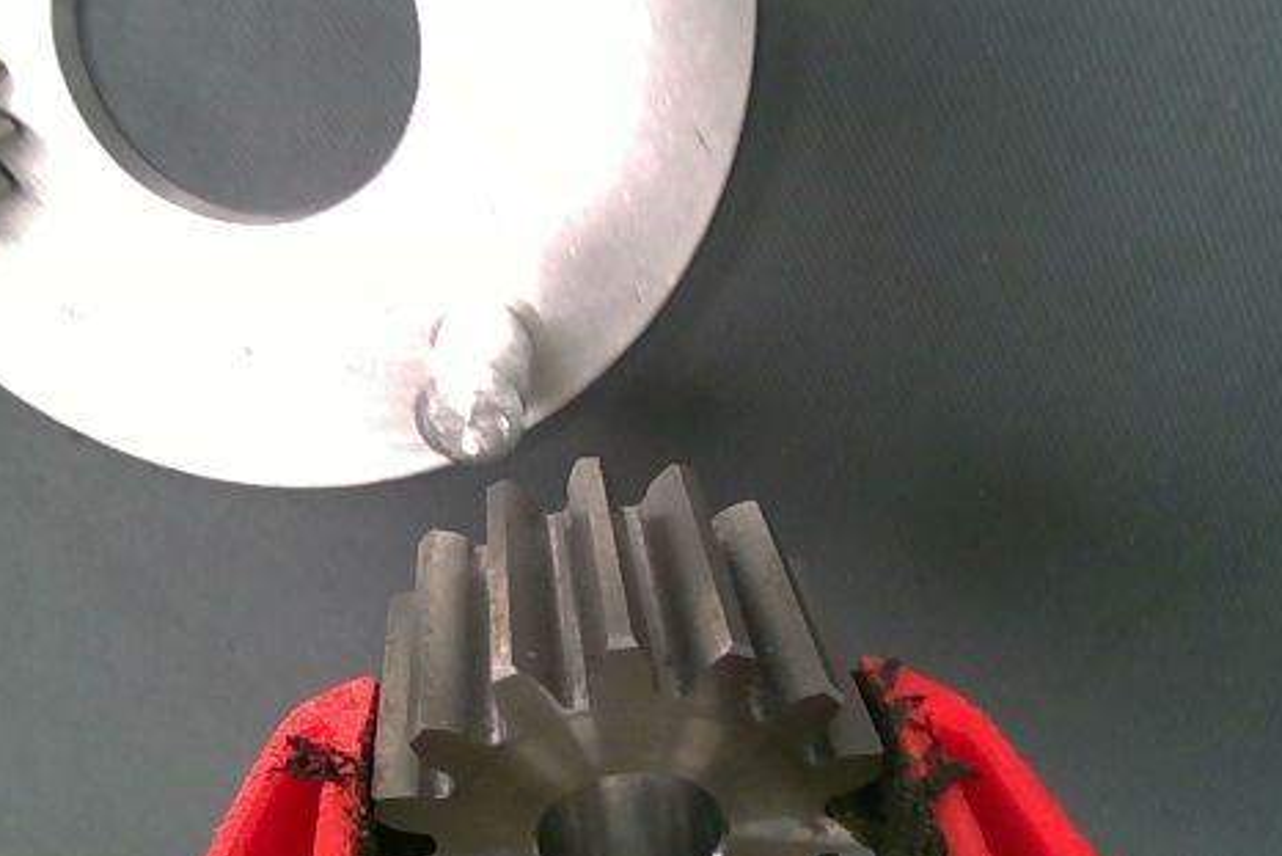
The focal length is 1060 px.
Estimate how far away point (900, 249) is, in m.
0.157
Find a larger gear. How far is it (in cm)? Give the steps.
Position in the image: (623, 736)
Edge pixels: (383, 706), (879, 751)
Apparent span = √((879 − 383)² + (751 − 706)²) = 498 px
True span ≈ 4.0 cm
Distance = focal length × true span / apparent span = 1060 × 4.0 / 498 = 8.5 cm
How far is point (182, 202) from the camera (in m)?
0.153
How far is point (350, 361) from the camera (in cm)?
16.1
